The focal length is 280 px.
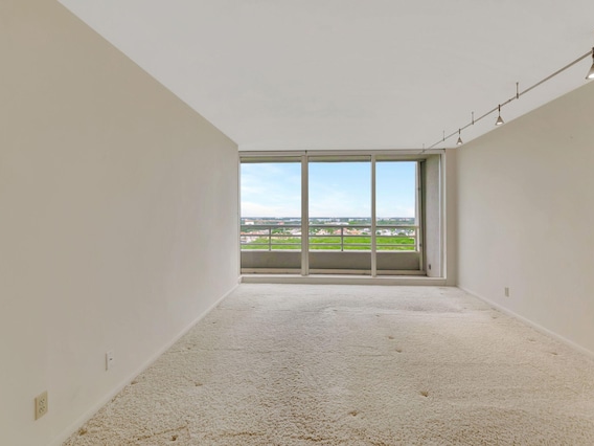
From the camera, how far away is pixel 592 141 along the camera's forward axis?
2.24 metres

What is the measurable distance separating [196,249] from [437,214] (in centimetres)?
411

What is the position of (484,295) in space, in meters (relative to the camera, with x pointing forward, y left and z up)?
(3.85, -2.61, -1.01)

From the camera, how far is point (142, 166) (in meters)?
2.25

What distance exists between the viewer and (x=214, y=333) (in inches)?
114

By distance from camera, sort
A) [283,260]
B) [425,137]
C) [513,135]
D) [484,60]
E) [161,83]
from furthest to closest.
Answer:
[283,260]
[425,137]
[513,135]
[161,83]
[484,60]

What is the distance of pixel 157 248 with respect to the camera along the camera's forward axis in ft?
7.98

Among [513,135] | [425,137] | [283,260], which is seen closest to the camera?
[513,135]

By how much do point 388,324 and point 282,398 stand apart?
164cm

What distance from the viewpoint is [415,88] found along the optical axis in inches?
95.7

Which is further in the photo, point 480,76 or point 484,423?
point 480,76

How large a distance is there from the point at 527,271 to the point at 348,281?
100.0 inches

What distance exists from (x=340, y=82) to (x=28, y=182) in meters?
2.13

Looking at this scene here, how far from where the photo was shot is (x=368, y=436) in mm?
1528

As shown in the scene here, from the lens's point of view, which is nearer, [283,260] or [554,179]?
[554,179]

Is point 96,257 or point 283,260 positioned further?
point 283,260

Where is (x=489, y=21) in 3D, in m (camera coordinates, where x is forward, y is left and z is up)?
(1.59, -1.11, 1.16)

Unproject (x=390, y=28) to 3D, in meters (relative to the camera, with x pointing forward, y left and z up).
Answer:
(1.68, -0.56, 1.17)

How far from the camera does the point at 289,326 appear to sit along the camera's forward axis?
3067 mm

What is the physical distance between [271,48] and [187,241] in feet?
6.54

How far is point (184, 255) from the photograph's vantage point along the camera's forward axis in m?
2.91

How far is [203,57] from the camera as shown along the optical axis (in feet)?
6.66

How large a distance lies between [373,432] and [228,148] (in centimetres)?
378
